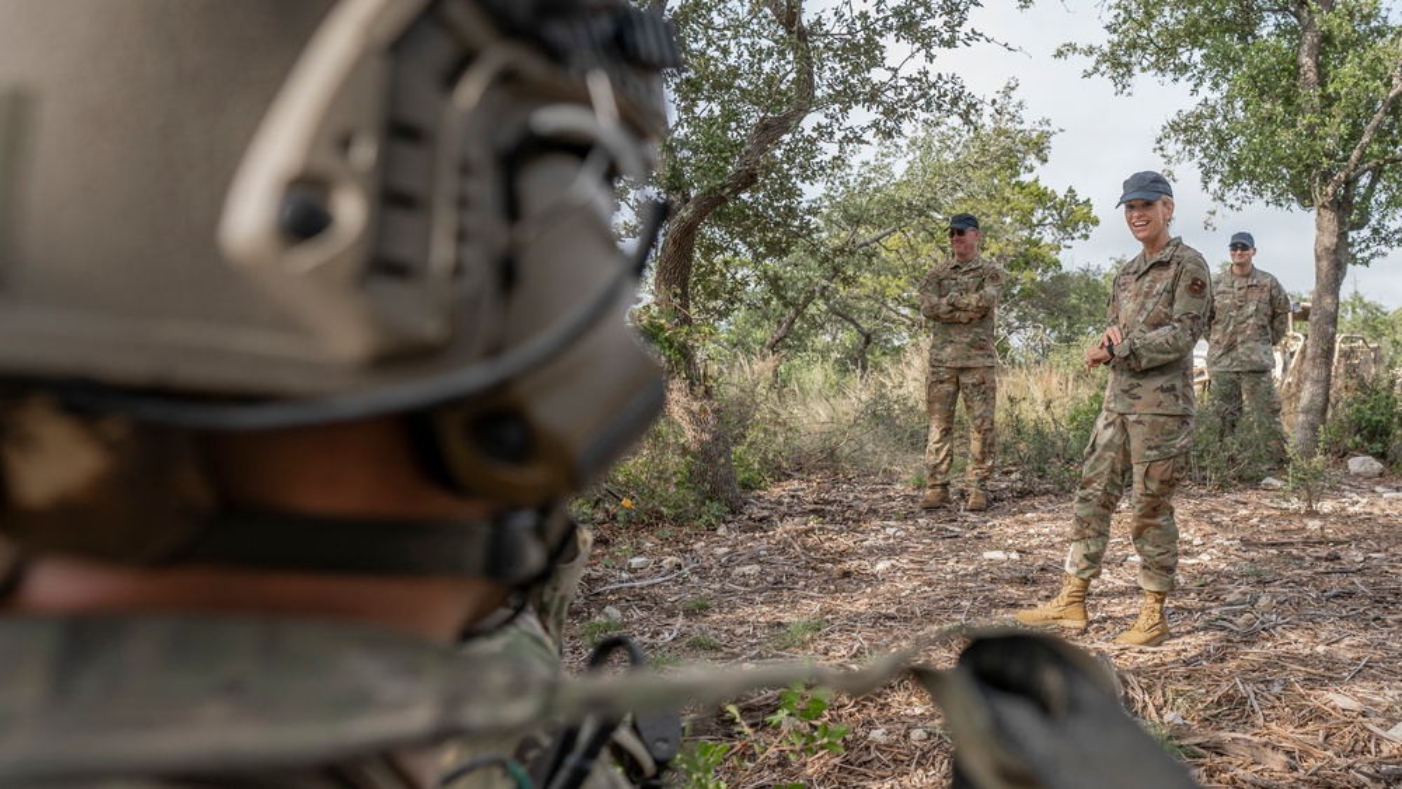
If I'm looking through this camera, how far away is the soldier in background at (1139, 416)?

433.0 cm

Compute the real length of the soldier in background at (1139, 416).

170.0 cm

